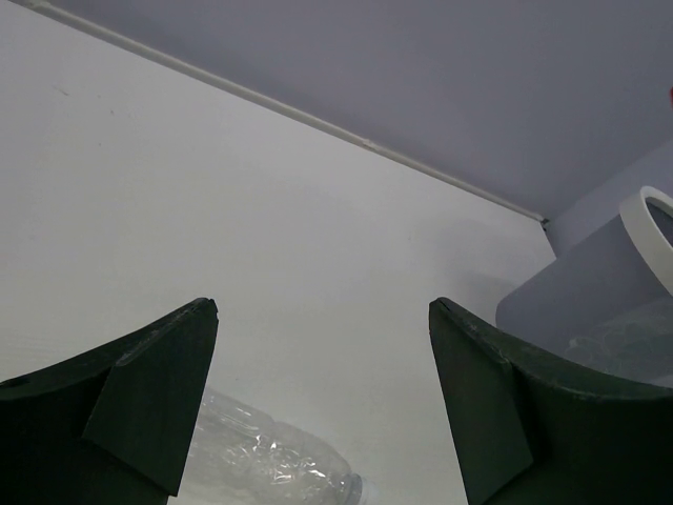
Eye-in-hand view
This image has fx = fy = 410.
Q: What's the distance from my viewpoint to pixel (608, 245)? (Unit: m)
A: 0.539 m
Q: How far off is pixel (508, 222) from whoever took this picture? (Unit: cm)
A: 91.0 cm
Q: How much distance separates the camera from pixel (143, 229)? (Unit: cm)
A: 44.2 cm
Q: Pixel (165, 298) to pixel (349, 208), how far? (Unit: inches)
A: 12.7 in
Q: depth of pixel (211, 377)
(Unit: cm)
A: 39.4 cm
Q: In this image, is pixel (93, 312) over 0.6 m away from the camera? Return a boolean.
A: false
